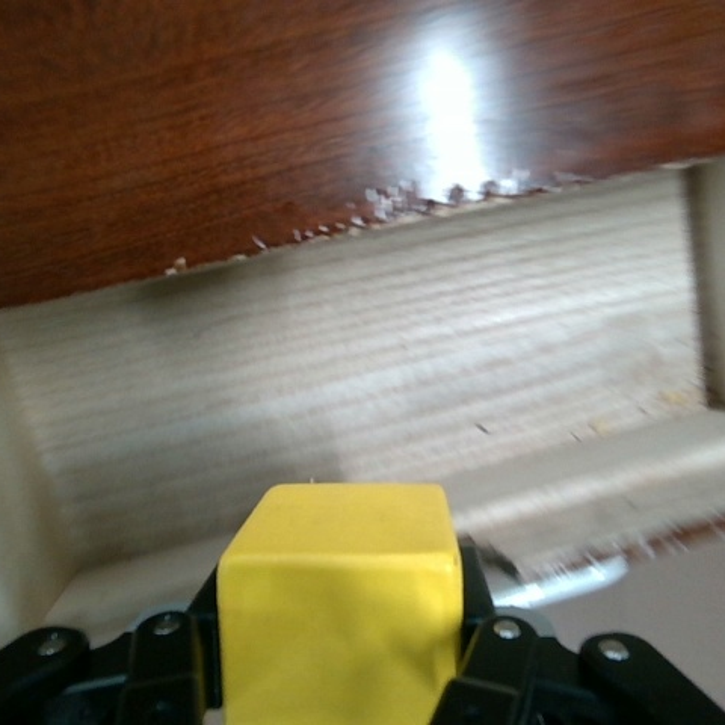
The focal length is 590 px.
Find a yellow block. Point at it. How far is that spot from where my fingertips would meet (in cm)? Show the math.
Where the fingertips would meet: at (356, 577), depth ≈ 16.4 cm
Yellow block: at (339, 577), depth ≈ 11.7 cm
Forward = object depth - fingertip depth = 11.7 - 16.4 = -4.7 cm
Right of the fingertips ≈ 0.0 cm
Down from the fingertips ≈ -1.7 cm
Total distance = sqrt(forward^2 + right^2 + down^2) = sqrt((-4.7)^2 + 0.0^2 + (-1.7)^2) = 5.0 cm
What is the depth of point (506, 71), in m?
0.155
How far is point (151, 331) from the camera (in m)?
0.232
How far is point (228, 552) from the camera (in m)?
0.119
